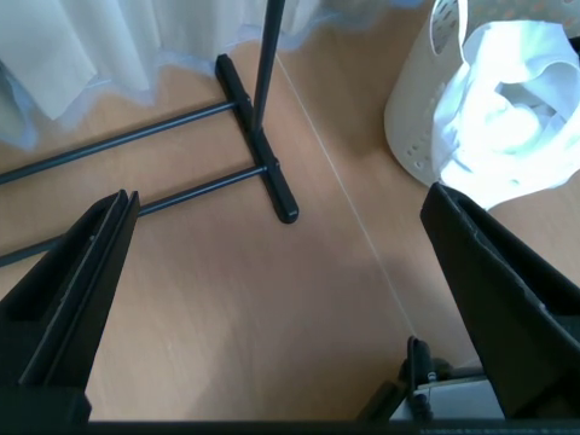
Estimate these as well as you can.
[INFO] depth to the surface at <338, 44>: 983 millimetres.
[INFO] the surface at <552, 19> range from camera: 810 millimetres.
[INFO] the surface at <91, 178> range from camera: 786 millimetres.
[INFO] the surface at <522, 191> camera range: 573 millimetres.
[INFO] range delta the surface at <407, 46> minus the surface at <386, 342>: 223 millimetres.
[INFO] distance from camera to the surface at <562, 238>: 918 millimetres.
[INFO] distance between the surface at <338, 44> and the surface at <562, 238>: 668 millimetres.
